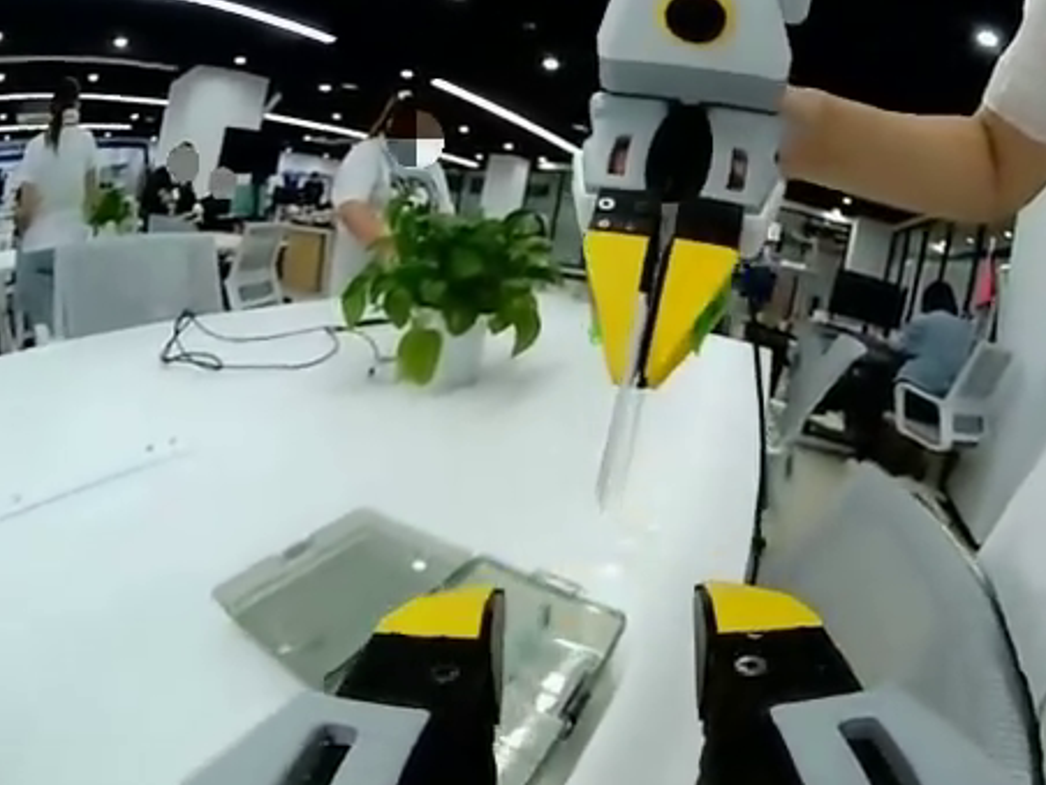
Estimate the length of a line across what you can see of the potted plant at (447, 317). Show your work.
Actual size ~ 25.3 cm
Opposite edges: (443, 383), (455, 219)
Size in the image = sqrt((455 - 443)**2 + (383 - 219)**2) = 164 px
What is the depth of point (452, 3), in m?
3.043
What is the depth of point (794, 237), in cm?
513.2
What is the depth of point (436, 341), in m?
0.686
